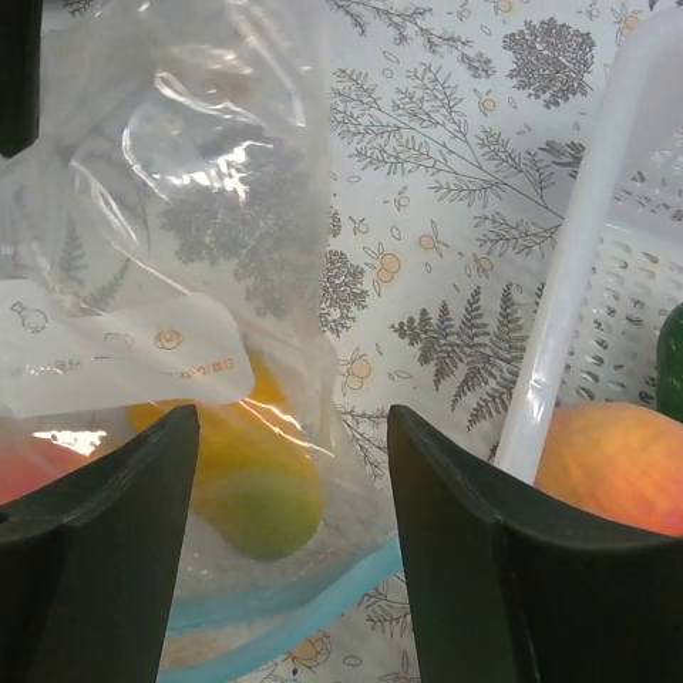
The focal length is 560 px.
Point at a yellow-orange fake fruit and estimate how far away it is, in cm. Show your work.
Location: (256, 491)
Opposite edges: (214, 405), (289, 553)
Apparent size = √((289 - 214)² + (553 - 405)²) = 166 px
True size ≈ 7.8 cm
Depth = focal length · true size / apparent size = 560 · 7.8 / 166 = 26.3 cm
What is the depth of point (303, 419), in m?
0.279
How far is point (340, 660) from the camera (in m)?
0.255
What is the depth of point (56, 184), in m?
0.300
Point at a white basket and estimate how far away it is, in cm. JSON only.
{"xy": [655, 235], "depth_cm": 30.9}
